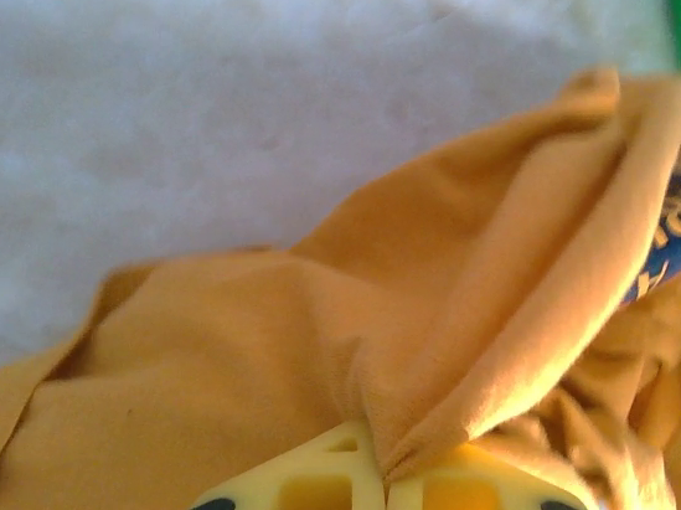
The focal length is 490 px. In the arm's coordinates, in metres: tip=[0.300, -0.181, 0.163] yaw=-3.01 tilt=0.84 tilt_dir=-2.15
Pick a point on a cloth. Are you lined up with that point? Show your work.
Cloth: pixel (444, 362)
Where the gripper would land if it went straight down: (258, 409)
Offset right in the image ≈ 0.003 m
Offset up in the image ≈ 0.018 m
Image right, in the arm's axes = (cos(yaw), sin(yaw)) = (cos(-3.01), sin(-3.01)) = (-0.991, -0.131)
Image up, in the arm's axes = (-sin(yaw), cos(yaw)) = (0.131, -0.991)
Move = offset right * image right + offset up * image up = 0.003 * (-0.991, -0.131) + 0.018 * (0.131, -0.991) = (-0.001, -0.018) m
Target = tip + move = (0.300, -0.181) + (-0.001, -0.018) = (0.299, -0.199) m
Distance to move = sqrt((-0.001)^2 + (-0.018)^2) = 0.018 m
Lined up (within 0.02 m)? 0.018 < 0.02, so yes
